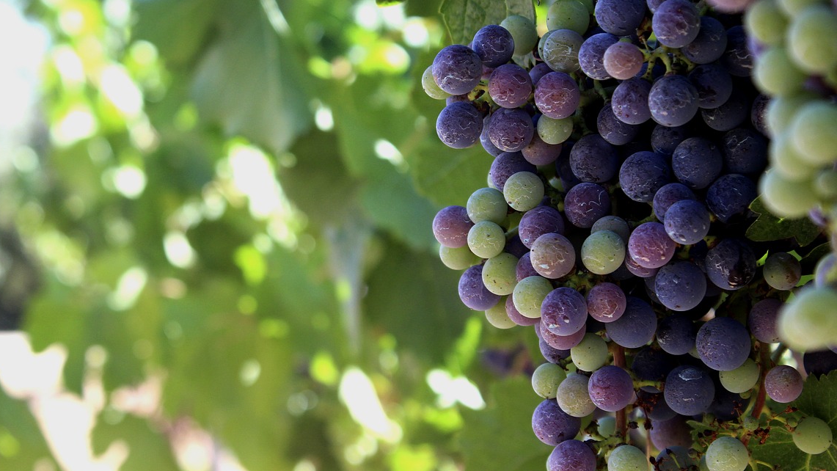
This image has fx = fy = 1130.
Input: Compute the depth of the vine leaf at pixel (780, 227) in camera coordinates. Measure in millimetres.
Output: Close to 265mm.
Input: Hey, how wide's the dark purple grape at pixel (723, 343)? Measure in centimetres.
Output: 1.3cm or so.
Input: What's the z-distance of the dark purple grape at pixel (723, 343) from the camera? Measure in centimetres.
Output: I'd say 26.6cm.
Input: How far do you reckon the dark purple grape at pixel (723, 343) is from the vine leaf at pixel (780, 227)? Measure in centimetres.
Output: Estimated: 3.0cm.
